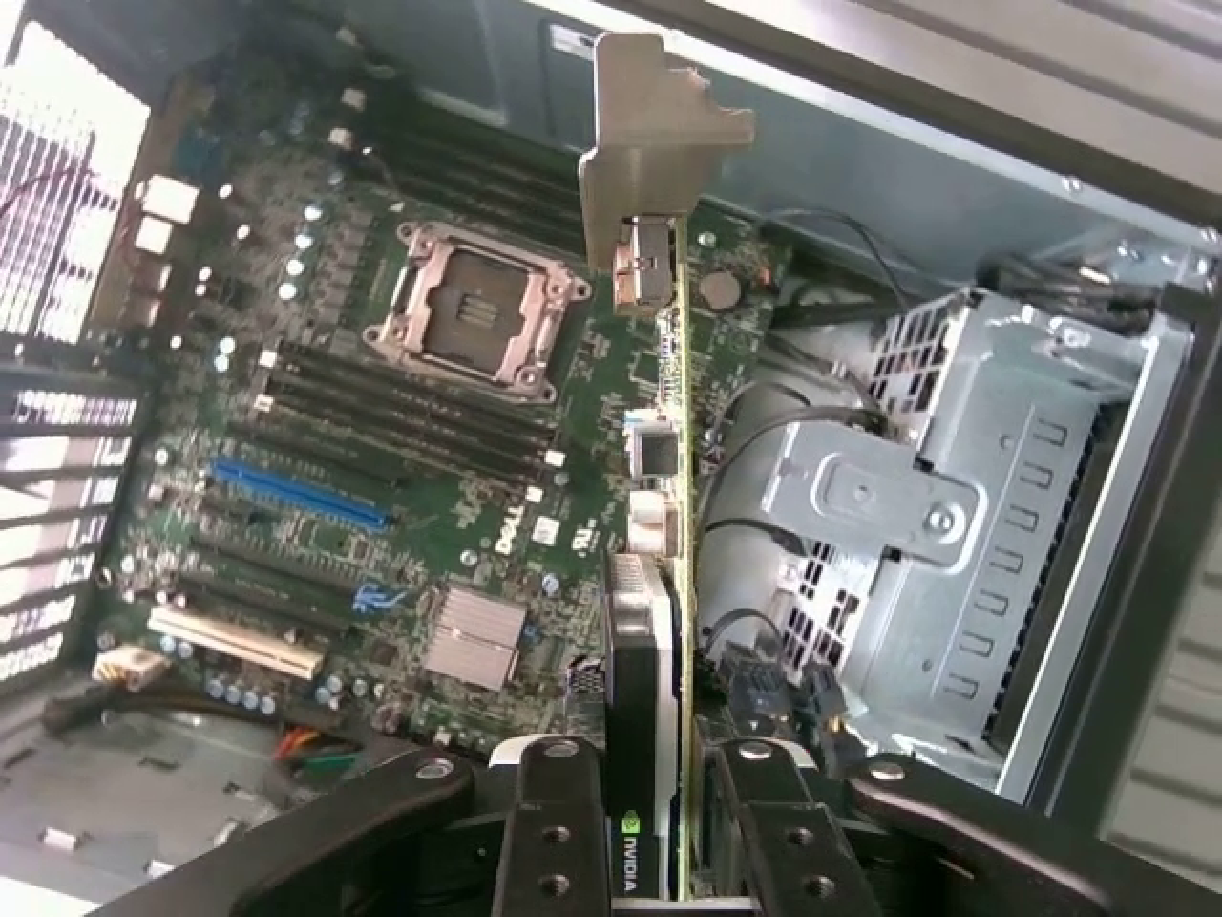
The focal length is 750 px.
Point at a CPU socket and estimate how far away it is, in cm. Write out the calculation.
Location: (478, 304)
Edge pixels: (396, 285), (553, 338)
Span in the image = sqrt((553 - 396)**2 + (338 - 285)**2) = 166 px
Physical span ~ 8.4 cm
Distance from the camera = focal length * physical span / span in the image = 750 * 8.4 / 166 = 38.0 cm
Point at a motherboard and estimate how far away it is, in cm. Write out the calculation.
Location: (371, 524)
Edge pixels: (331, 713), (440, 110)
Span in the image = sqrt((440 - 331)**2 + (713 - 110)**2) = 613 px
Physical span ~ 31.1 cm
Distance from the camera = focal length * physical span / span in the image = 750 * 31.1 / 613 = 38.1 cm
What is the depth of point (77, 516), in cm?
35.4
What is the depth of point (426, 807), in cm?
9.2
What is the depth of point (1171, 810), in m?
0.408
